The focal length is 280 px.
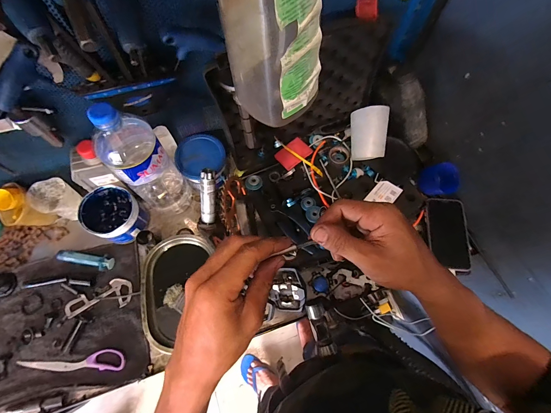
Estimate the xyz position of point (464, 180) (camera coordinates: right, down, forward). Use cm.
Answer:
(39.3, -5.3, 57.4)

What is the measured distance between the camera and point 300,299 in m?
0.53

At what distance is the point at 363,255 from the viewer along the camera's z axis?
0.855 feet

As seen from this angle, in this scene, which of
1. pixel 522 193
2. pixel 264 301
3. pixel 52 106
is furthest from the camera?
pixel 522 193

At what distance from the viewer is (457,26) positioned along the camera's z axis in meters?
0.49

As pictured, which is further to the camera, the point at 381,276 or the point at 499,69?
the point at 499,69

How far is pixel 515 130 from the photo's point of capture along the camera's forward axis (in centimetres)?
46.3

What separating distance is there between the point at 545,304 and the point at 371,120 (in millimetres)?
460

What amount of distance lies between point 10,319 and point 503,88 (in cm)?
99.5

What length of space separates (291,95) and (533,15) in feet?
1.53

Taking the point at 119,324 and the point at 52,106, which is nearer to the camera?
the point at 52,106

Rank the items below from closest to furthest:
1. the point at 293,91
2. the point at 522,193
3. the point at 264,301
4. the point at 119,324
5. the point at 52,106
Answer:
the point at 293,91
the point at 264,301
the point at 52,106
the point at 522,193
the point at 119,324

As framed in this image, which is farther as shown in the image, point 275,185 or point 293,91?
point 275,185

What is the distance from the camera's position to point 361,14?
1.486 feet

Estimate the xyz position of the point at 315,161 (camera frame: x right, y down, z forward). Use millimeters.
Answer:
(95, -105, 648)

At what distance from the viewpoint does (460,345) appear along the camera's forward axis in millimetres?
314

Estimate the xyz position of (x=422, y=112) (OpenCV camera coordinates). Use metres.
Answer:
(0.299, -0.191, 0.560)

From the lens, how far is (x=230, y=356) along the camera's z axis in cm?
23.3

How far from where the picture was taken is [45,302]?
54.8cm

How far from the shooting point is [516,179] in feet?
1.61

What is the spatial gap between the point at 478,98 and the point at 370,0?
0.26m

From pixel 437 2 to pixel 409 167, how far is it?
0.30 metres

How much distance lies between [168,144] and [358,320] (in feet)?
2.94
